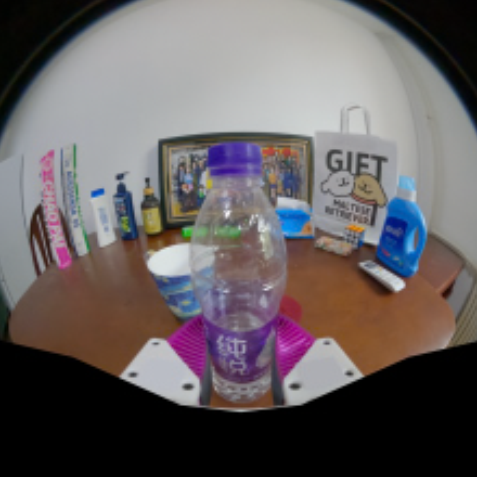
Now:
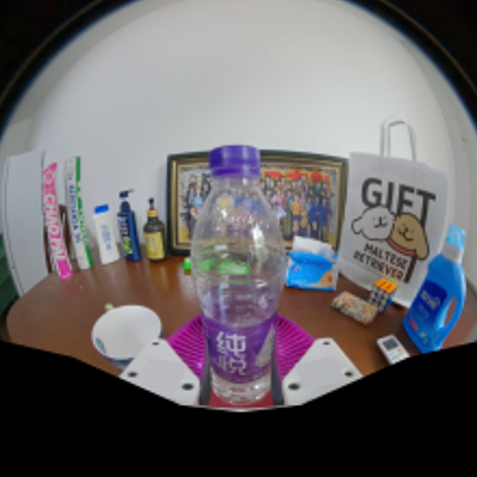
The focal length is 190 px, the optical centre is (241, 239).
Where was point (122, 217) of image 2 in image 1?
[119, 198]
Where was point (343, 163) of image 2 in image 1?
[309, 141]
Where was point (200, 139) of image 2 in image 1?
[185, 125]
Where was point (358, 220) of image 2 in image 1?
[325, 182]
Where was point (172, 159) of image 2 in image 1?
[163, 143]
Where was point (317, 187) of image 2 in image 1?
[288, 160]
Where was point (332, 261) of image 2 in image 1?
[309, 214]
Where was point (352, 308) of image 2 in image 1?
[332, 245]
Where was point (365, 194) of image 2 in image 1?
[329, 162]
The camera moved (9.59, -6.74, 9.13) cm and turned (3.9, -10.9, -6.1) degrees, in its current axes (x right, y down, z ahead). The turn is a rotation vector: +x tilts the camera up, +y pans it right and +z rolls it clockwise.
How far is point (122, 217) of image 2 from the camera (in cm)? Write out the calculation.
Same point in image 1: (119, 198)
Lens distortion: too large to triangulate
Depth ~ 52.3 cm
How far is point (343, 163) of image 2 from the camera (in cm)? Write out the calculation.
Same point in image 1: (309, 141)
Lens distortion: too large to triangulate
Depth ~ 52.4 cm
